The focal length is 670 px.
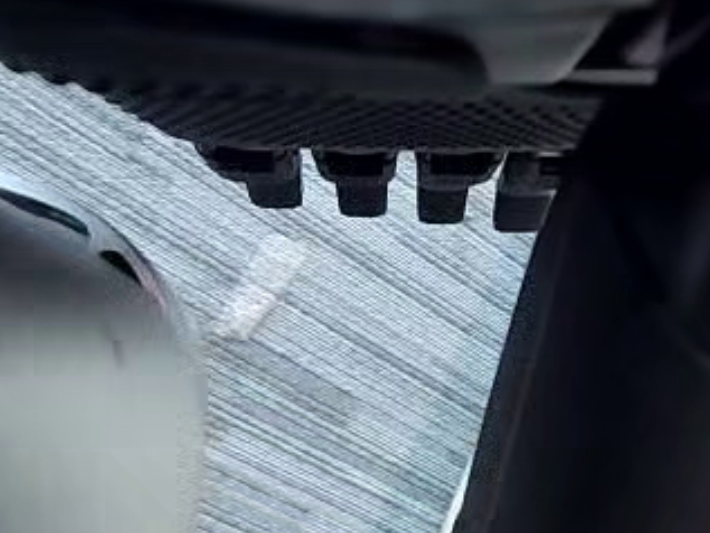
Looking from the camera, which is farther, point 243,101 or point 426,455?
point 426,455

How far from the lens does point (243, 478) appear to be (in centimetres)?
66.0

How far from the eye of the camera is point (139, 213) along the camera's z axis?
661 millimetres

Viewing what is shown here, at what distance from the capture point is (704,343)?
0.04 meters

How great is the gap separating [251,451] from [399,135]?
2.080 ft

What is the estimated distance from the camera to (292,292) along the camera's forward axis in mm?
695

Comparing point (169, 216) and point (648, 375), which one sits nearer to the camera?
point (648, 375)

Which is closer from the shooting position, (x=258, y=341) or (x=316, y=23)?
(x=316, y=23)

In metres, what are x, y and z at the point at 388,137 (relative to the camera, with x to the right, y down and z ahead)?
(0.004, -0.014, 0.073)

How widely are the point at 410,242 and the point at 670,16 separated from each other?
2.254 feet

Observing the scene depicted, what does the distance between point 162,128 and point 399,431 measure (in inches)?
26.09

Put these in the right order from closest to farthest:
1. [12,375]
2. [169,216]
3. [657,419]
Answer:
[657,419] < [12,375] < [169,216]

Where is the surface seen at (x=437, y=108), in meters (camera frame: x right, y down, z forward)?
(0.008, -0.015, 0.062)

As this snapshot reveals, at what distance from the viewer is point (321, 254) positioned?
707 millimetres

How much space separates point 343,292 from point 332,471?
0.609 feet

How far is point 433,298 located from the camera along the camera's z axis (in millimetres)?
732

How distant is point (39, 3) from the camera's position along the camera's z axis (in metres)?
0.05

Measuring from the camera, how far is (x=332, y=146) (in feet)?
0.26

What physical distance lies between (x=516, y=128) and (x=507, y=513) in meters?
0.04

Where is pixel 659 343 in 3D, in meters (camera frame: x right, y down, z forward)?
(0.022, 0.005, 0.046)

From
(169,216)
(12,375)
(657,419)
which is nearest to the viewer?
(657,419)

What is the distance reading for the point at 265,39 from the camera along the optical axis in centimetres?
5.4

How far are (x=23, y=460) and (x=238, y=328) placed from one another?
541mm
